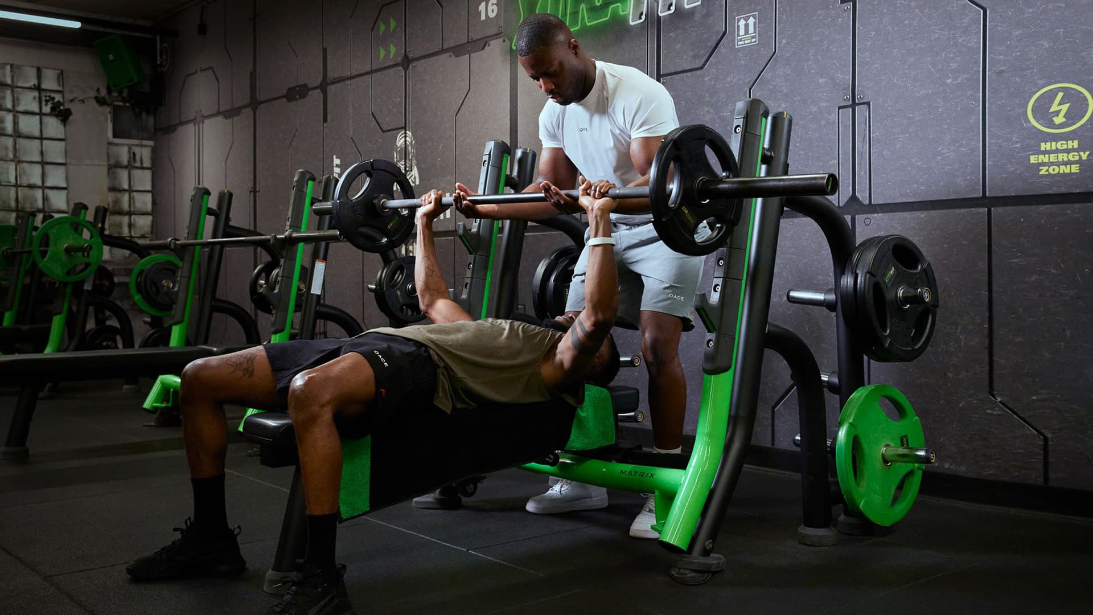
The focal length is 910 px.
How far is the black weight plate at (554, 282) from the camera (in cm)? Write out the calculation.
Endpoints: (562, 247), (542, 318)
Real size ≈ 25.7 cm
Size in pixels = √((562 - 542)² + (318 - 247)²) = 74 px
Depth = focal length × real size / size in pixels = 910 × 25.7 / 74 = 316.0 cm
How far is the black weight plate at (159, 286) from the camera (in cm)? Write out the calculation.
Endpoints: (162, 261), (162, 316)
Real size ≈ 30.7 cm
Size in pixels = 316 - 261 = 55 px
Depth = focal length × real size / size in pixels = 910 × 30.7 / 55 = 507.9 cm
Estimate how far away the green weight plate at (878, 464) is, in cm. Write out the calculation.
Endpoints: (884, 385), (884, 526)
Real size ≈ 38.0 cm
Size in pixels = 526 - 385 = 141 px
Depth = focal length × real size / size in pixels = 910 × 38.0 / 141 = 245.2 cm
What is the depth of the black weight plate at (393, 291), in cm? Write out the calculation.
Endpoints: (391, 259), (403, 326)
Real size ≈ 27.0 cm
Size in pixels = √((403 - 391)² + (326 - 259)²) = 68 px
Depth = focal length × real size / size in pixels = 910 × 27.0 / 68 = 361.3 cm
